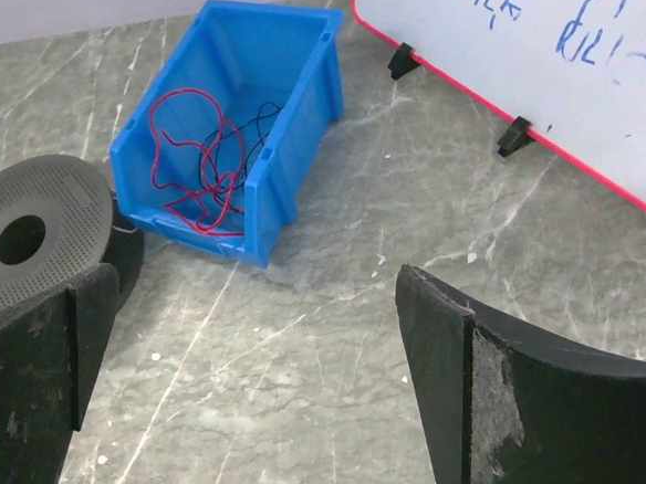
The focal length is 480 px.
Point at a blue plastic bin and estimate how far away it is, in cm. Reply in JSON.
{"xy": [253, 55], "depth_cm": 52.4}
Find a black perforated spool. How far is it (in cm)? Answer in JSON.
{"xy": [29, 229], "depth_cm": 49.0}
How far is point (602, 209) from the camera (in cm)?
41.8
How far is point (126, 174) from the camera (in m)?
0.449
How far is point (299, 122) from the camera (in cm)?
44.1
